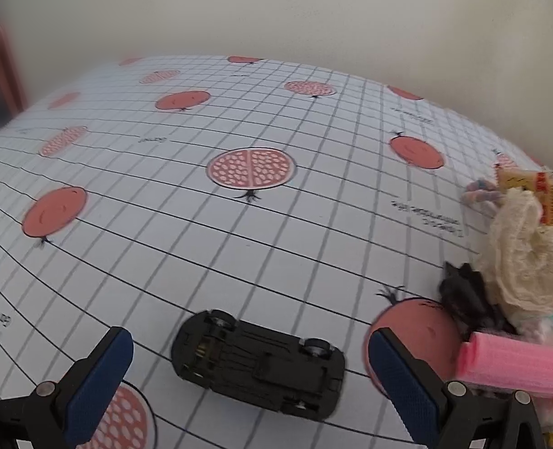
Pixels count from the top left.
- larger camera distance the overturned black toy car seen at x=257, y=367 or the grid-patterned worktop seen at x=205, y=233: grid-patterned worktop
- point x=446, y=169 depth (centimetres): 23
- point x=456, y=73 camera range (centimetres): 39
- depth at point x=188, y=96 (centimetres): 30
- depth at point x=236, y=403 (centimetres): 10
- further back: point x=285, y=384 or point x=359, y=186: point x=359, y=186
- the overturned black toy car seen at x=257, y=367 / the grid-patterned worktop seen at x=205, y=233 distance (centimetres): 9
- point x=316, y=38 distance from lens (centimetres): 41
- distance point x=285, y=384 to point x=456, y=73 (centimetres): 57
